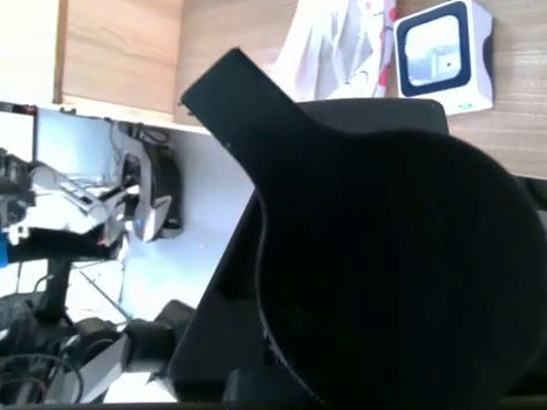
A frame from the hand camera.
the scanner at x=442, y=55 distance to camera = 35.7 centimetres
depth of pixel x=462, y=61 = 34.4 centimetres
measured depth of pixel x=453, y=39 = 34.9 centimetres
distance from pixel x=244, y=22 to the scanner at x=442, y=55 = 45.6 centimetres
